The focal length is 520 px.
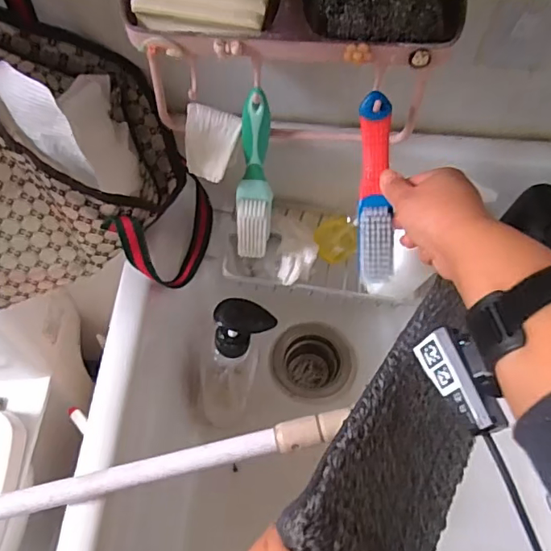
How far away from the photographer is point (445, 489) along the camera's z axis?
0.361 meters

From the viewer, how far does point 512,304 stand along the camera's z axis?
27.9 centimetres

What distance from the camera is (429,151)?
22.83 inches

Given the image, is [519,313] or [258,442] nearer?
[519,313]

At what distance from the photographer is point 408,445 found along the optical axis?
1.134ft

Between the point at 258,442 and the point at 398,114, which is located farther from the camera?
the point at 398,114

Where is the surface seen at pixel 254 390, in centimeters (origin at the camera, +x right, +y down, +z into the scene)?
(-2.9, 15.3, 68.8)

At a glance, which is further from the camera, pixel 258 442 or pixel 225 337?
pixel 225 337

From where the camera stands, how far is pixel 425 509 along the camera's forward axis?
1.109 ft

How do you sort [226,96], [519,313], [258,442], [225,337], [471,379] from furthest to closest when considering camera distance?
[225,337]
[226,96]
[258,442]
[471,379]
[519,313]

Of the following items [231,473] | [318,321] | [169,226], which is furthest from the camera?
[318,321]

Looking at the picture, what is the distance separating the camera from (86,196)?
42.9 centimetres

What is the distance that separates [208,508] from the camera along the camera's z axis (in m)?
0.629

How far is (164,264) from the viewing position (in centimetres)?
55.4

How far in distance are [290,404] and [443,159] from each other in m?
0.361

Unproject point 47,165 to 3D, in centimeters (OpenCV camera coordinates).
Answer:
(-18.3, -8.8, 41.3)

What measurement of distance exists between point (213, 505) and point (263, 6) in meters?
0.547

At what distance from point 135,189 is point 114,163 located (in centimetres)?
3.3

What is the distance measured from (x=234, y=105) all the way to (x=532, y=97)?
0.300 meters

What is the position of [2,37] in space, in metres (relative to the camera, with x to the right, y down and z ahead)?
(-0.242, -0.211, 0.457)

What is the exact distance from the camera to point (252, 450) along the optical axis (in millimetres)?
398

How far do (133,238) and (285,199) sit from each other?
0.220 metres

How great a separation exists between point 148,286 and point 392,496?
0.309 metres
